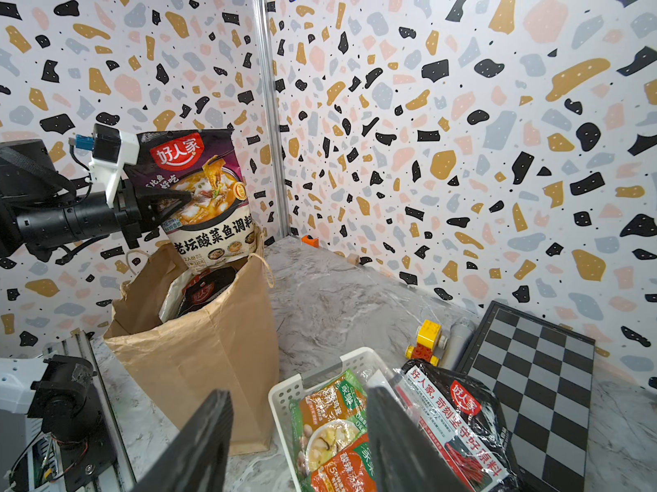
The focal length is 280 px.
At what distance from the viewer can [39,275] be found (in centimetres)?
58.5

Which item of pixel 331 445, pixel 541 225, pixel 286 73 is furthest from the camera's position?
pixel 286 73

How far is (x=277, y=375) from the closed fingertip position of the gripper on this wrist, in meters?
0.474

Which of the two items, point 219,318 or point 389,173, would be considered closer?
point 219,318

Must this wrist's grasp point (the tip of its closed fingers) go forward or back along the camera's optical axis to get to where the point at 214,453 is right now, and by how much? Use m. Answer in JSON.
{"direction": "back", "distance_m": 0.019}

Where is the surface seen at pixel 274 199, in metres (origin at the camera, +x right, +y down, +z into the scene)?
(-0.213, -0.167, 1.052)

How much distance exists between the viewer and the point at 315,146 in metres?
0.885

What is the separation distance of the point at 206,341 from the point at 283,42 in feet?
2.711

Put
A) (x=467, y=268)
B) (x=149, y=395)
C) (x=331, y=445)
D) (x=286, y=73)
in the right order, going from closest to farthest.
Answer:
(x=149, y=395)
(x=331, y=445)
(x=467, y=268)
(x=286, y=73)

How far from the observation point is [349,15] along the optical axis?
671 mm

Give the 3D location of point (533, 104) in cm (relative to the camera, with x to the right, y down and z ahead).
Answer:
(36.5, -23.8, 53.8)

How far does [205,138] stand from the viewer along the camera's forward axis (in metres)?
0.368

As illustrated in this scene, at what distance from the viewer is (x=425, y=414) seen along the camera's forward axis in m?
0.415

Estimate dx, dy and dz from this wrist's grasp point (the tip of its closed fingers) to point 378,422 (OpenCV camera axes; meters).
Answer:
(0.024, -0.001, -0.010)

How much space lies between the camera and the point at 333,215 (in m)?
0.948

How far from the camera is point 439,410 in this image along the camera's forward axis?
408mm

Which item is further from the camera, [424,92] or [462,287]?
[462,287]

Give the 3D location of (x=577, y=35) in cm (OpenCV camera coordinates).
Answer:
(38.7, -30.9, 47.6)

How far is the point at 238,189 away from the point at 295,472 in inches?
14.91

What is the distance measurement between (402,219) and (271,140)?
52.5 centimetres

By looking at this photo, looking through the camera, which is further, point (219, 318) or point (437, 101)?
point (437, 101)

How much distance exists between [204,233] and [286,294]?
425 mm

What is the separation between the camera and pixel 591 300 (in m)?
0.589

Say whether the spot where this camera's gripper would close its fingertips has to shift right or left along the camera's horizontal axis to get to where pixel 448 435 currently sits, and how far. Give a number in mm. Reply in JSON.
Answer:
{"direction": "right", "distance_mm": 166}

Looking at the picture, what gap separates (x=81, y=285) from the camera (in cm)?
65.5

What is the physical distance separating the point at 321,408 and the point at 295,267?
51.3 centimetres

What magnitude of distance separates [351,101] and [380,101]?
0.284ft
